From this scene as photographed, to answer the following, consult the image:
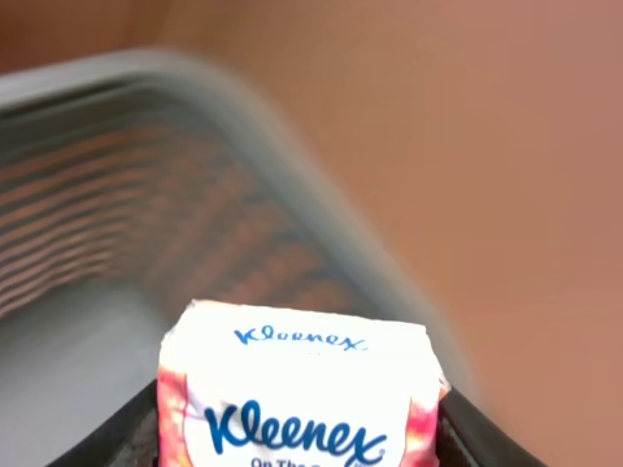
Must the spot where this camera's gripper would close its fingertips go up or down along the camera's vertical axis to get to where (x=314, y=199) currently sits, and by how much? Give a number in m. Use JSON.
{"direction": "up", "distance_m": 0.056}

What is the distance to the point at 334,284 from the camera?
0.291 metres

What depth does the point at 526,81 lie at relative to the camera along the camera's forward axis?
35.1cm

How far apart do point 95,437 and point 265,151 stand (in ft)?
0.728

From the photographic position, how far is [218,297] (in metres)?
0.360

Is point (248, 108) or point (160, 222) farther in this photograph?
point (160, 222)

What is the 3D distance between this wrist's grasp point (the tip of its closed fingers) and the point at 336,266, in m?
0.189

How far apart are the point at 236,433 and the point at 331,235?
205 millimetres

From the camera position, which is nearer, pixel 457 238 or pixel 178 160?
pixel 178 160

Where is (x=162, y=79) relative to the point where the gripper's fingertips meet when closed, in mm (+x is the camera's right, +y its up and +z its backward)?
(-83, 124, -147)

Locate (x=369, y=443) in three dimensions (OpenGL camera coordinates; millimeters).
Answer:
(10, -36, -72)

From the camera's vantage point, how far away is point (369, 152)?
0.436 meters

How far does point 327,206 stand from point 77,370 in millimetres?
269

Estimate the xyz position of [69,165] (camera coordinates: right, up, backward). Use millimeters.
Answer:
(-148, 42, -252)

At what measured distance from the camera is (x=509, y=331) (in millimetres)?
428

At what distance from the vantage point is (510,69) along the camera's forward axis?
35.4 cm

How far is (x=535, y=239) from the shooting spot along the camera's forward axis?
388mm

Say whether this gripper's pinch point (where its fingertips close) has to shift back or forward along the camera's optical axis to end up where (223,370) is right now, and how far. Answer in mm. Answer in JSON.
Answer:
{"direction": "back", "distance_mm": 23}

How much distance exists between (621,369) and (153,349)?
0.438 meters

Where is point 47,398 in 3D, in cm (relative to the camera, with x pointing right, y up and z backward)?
(-21.8, -13.6, -33.7)

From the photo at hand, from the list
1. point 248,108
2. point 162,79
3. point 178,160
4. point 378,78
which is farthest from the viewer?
point 378,78

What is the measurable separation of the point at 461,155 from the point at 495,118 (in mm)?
42

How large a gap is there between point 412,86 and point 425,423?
37.4cm

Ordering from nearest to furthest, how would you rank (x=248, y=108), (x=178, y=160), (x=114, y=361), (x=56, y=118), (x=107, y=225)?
(x=56, y=118)
(x=248, y=108)
(x=178, y=160)
(x=107, y=225)
(x=114, y=361)

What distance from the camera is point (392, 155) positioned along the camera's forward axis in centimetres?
42.4

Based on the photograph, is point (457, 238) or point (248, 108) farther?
point (457, 238)

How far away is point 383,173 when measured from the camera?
43.3 centimetres
